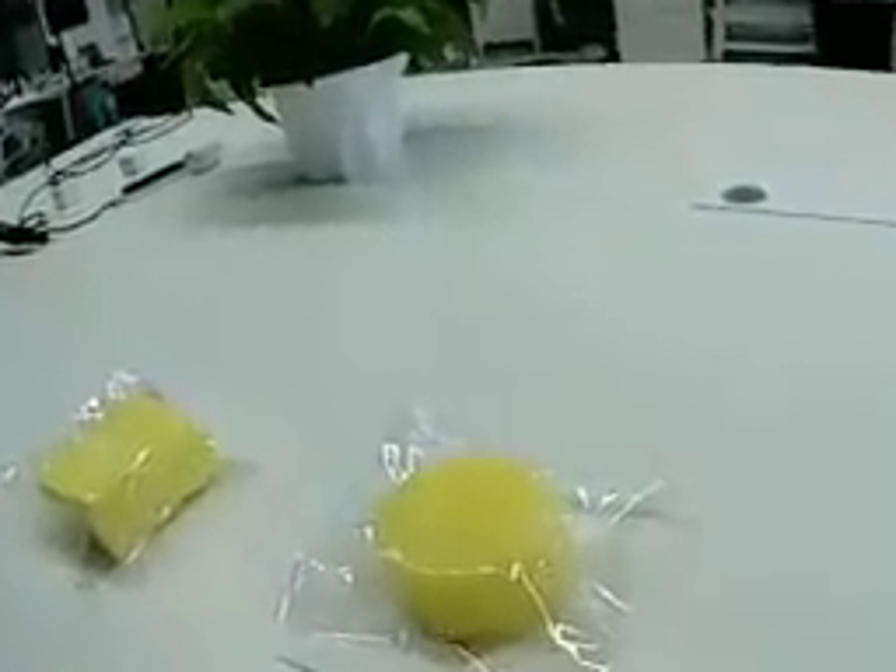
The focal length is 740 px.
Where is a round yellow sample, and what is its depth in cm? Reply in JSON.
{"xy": [474, 540], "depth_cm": 28.4}
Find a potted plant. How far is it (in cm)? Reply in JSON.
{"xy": [309, 19], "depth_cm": 68.4}
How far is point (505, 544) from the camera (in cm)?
27.9
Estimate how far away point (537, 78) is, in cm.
111.9
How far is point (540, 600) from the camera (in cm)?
28.3
